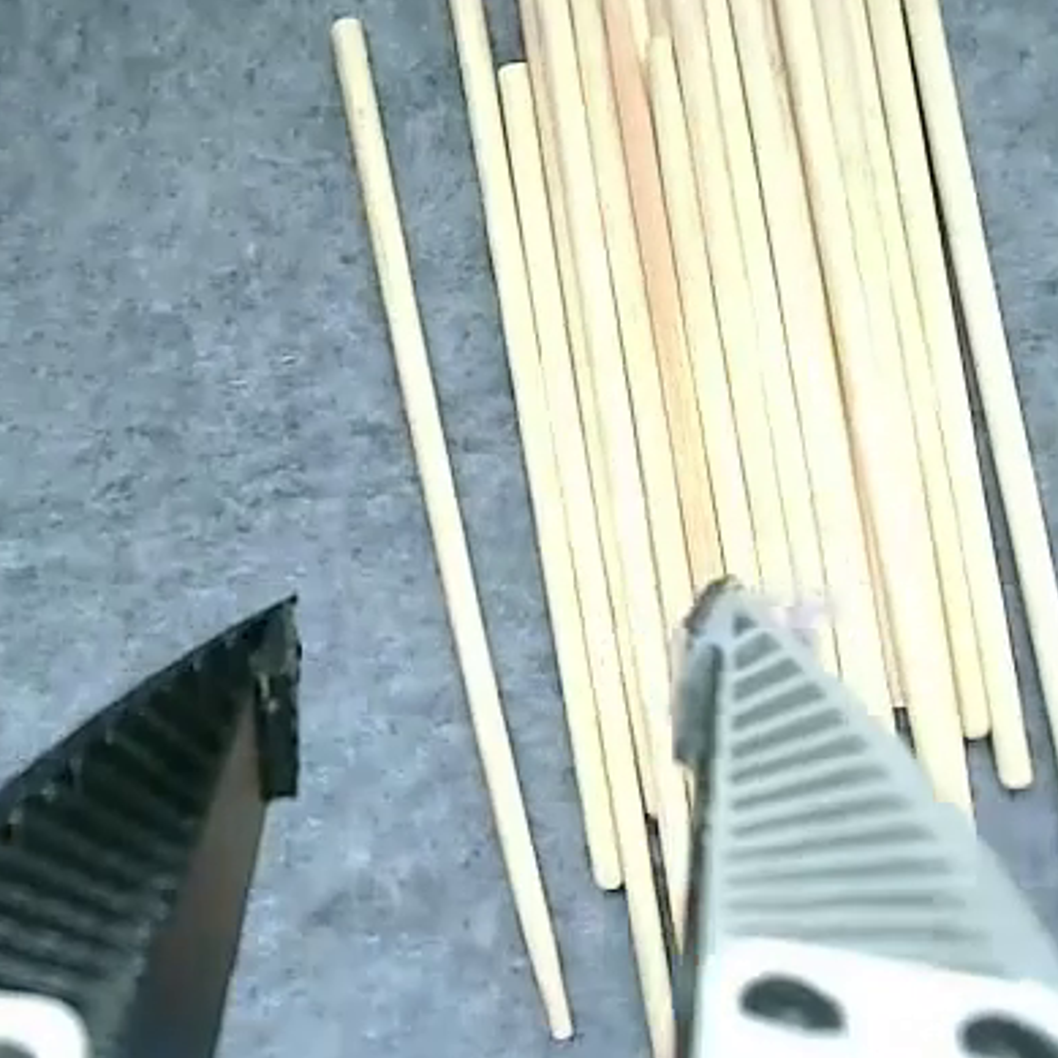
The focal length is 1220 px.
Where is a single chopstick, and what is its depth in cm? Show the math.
Position in the image: (436, 480)
Endpoints: (341, 21), (557, 1040)
Size in the image = sqrt((557 - 341)^2 + (1040 - 21)^2) = 1042 px
Physical size ≈ 19.5 cm
Distance from the camera = focal length * physical size / size in the image = 1220 * 19.5 / 1042 = 22.8 cm
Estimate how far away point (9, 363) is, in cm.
23.6
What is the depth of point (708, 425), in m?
0.213
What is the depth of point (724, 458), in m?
0.213
